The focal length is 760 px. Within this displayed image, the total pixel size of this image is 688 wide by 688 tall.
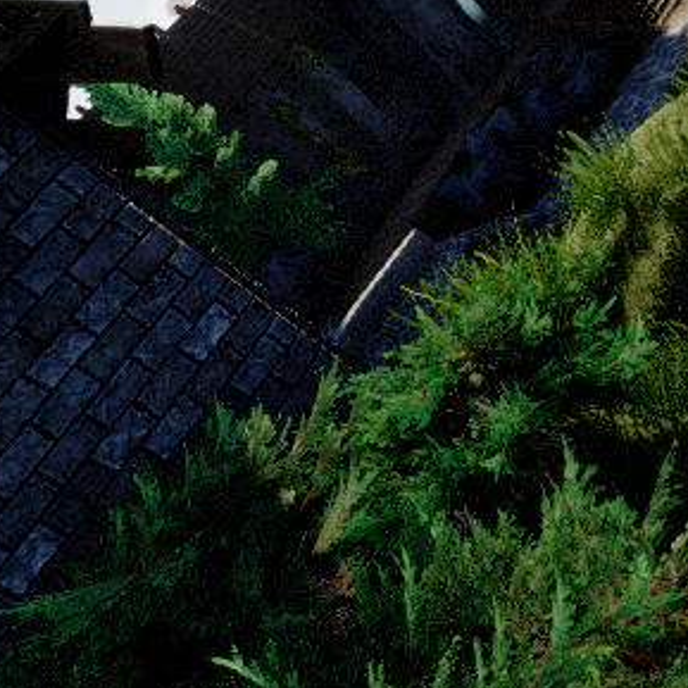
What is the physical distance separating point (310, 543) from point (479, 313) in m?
1.46

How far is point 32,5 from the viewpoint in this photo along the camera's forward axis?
14.2ft

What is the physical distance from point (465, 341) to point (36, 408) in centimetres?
247

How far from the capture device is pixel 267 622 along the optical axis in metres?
2.99

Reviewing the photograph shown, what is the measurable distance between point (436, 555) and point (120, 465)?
2922 mm

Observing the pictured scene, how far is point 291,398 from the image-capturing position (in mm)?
5224

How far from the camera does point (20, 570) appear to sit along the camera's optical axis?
15.4ft

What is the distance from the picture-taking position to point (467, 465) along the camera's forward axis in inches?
135

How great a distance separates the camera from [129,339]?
16.2 feet

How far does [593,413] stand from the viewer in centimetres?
425

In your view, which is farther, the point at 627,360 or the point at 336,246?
the point at 336,246

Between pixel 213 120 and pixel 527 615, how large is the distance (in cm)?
2176

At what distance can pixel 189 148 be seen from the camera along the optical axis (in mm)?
22389

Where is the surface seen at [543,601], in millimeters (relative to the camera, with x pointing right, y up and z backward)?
(667, -848, -2456)

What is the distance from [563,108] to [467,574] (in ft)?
70.9

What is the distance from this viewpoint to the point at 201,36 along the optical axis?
27397 mm

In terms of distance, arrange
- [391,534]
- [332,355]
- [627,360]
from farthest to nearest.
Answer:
[332,355]
[391,534]
[627,360]

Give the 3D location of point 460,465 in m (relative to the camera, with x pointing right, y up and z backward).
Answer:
(0.53, -0.54, -3.35)

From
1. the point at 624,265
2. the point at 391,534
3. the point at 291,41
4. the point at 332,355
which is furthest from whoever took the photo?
the point at 291,41

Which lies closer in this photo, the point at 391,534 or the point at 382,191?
the point at 391,534

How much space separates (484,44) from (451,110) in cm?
303

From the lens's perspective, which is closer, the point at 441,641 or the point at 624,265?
the point at 441,641

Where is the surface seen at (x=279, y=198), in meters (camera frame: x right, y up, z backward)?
(-1.77, 4.47, -24.06)
